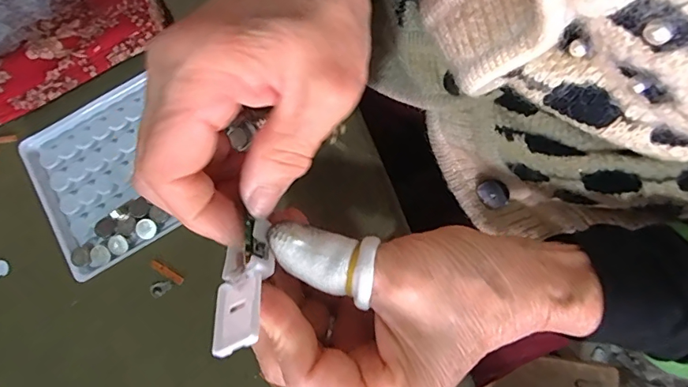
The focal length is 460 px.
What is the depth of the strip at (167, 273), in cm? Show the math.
Edge pixels: (151, 260), (182, 283)
True size: about 2.2 cm
Size in pixels = sqrt((182 - 151)^2 + (283 - 260)^2) = 39 px
Depth = focal length * true size / size in pixels = 460 * 2.2 / 39 = 25.9 cm
